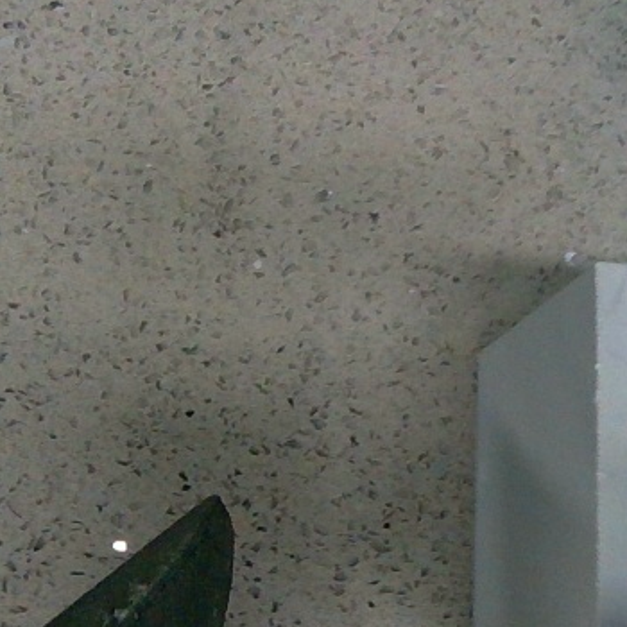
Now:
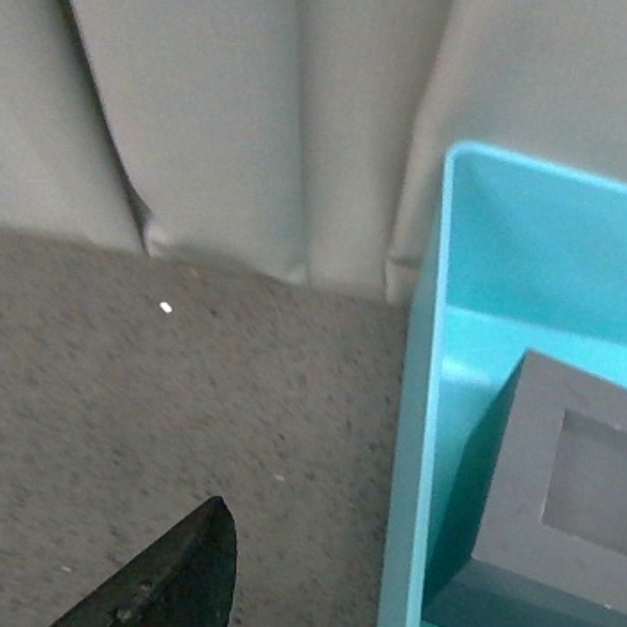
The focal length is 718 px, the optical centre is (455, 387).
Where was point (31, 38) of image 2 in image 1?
out of view
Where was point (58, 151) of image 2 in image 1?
out of view
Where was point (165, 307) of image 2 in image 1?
out of view
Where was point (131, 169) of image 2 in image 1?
out of view
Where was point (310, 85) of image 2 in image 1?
out of view
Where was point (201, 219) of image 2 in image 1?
out of view
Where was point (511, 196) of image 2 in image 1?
out of view
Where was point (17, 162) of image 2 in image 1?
out of view
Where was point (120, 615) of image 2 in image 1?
on the gripper
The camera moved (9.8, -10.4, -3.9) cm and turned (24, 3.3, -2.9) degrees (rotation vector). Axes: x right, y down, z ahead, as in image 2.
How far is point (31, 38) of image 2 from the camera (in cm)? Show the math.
Same point in image 1: out of view, so can't triangulate
Estimated depth ≈ 25.4 cm
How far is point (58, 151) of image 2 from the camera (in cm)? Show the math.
Same point in image 1: out of view, so can't triangulate
Estimated depth ≈ 29.7 cm
